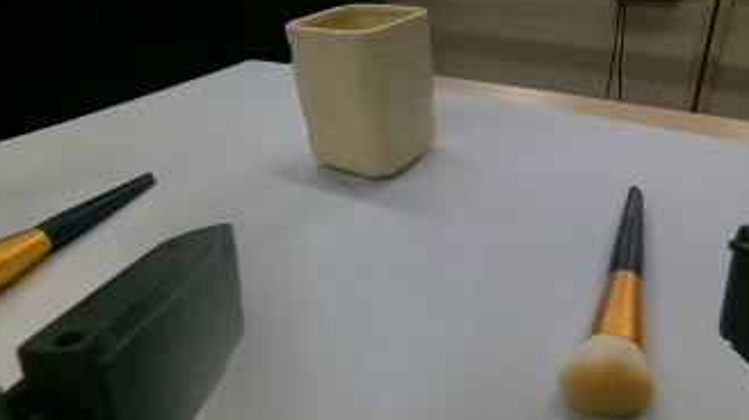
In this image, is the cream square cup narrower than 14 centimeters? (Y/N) Y.
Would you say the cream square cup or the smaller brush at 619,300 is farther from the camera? The cream square cup.
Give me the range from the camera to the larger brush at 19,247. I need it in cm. 29.0 centimeters.
